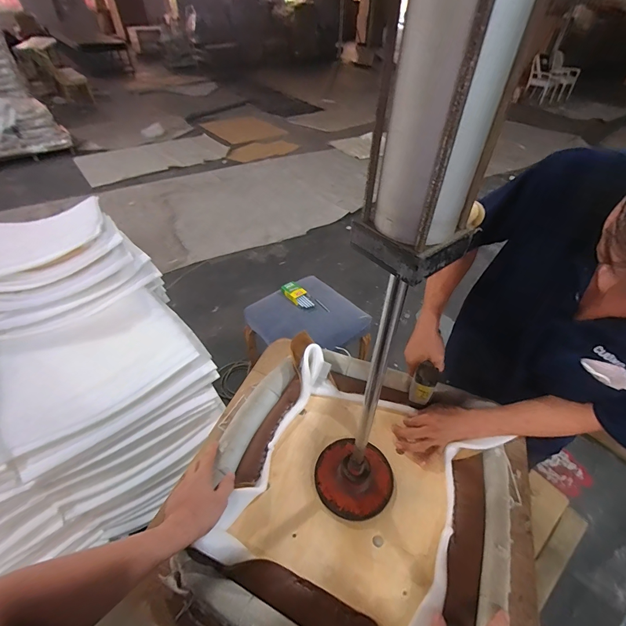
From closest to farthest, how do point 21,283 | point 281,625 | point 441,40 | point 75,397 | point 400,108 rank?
point 441,40 → point 400,108 → point 281,625 → point 75,397 → point 21,283

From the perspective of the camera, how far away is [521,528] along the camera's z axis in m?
0.626

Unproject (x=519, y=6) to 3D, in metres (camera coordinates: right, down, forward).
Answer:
(0.109, -0.162, 0.178)

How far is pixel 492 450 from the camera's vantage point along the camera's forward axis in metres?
0.669

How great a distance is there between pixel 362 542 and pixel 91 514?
3.610 feet

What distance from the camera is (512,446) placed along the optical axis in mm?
738

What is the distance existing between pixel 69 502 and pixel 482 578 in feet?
4.003

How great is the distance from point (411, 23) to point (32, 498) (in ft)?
4.553

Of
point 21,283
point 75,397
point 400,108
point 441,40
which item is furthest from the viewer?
point 21,283

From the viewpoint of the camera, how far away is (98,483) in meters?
1.139

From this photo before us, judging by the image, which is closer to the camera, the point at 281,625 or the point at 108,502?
the point at 281,625

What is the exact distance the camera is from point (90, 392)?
1.088m

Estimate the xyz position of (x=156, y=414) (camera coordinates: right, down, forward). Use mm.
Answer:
(-527, 340, 1133)

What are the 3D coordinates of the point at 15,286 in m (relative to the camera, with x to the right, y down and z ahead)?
(-1.039, -0.092, 1.178)

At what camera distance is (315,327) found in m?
1.509

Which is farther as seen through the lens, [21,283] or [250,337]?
[250,337]

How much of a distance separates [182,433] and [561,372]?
122.8cm

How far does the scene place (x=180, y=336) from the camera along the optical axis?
1.232m

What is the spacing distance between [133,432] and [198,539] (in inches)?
27.77

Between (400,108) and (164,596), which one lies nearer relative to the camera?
(400,108)

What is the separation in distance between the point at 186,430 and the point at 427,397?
3.249 ft

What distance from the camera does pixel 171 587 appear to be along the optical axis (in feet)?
1.724

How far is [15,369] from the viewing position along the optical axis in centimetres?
113.3
